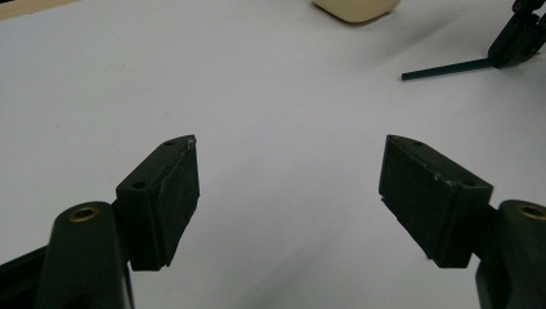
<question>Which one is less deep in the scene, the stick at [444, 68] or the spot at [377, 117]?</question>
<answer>spot at [377, 117]</answer>
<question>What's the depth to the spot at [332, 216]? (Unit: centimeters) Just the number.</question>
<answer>16.6</answer>
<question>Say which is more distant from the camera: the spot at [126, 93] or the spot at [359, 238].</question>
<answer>spot at [126, 93]</answer>
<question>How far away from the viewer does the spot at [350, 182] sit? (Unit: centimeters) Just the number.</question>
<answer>18.1</answer>
